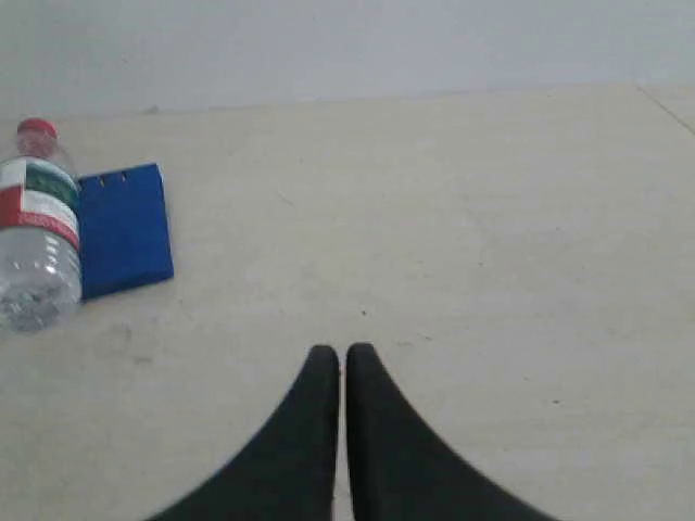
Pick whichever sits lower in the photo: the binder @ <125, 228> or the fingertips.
The fingertips are lower in the photo.
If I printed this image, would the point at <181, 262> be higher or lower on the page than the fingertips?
The point at <181, 262> is higher in the image.
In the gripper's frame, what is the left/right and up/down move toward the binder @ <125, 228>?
To center the binder @ <125, 228> on the tool axis, the gripper moves 17.8 centimeters left and 7.6 centimeters down.
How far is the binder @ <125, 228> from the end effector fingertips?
The fingertips are 37.5 centimeters from the binder @ <125, 228>.
